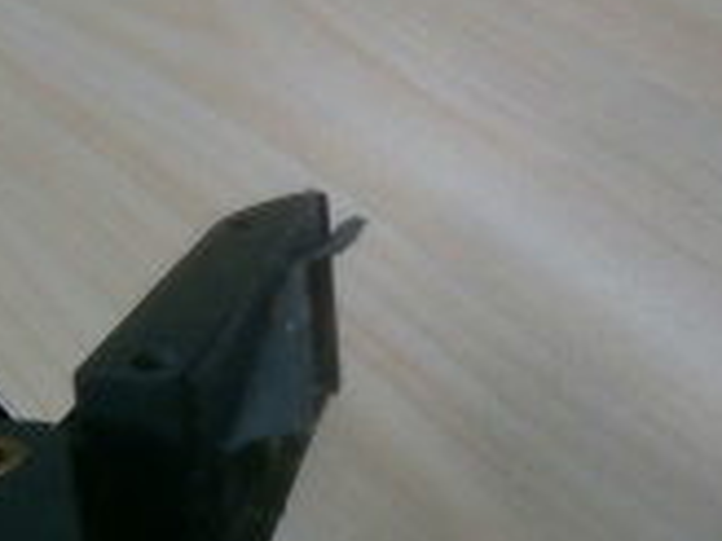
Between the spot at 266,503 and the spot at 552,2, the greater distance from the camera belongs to the spot at 552,2.
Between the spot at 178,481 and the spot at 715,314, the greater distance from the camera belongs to the spot at 715,314.
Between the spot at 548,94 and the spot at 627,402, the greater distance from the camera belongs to the spot at 548,94.
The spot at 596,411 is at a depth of 12.4 centimeters.
